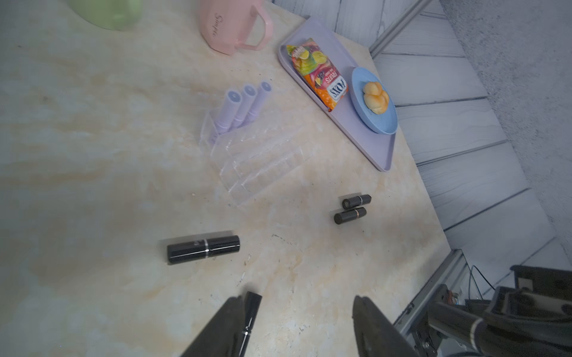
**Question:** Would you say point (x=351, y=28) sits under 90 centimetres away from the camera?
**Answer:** Yes.

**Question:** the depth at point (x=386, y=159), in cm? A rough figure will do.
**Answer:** That's 54 centimetres.

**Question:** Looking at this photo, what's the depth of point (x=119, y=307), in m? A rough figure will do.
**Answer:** 0.18 metres.

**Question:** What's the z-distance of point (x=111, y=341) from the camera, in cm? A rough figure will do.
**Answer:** Looks like 17 centimetres.

